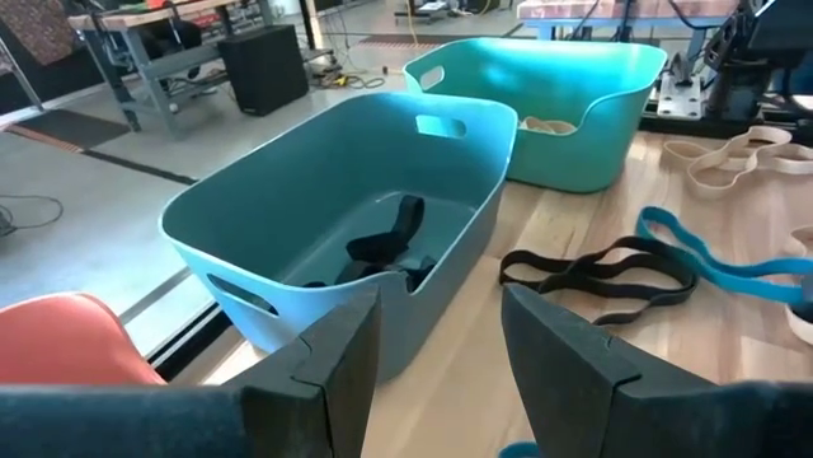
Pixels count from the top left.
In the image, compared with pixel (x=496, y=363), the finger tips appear higher.
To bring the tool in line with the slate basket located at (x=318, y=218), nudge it left.
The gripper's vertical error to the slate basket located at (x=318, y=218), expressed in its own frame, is 7cm down.
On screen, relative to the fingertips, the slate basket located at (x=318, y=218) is higher.
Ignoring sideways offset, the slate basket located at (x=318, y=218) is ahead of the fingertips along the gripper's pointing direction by 30cm.
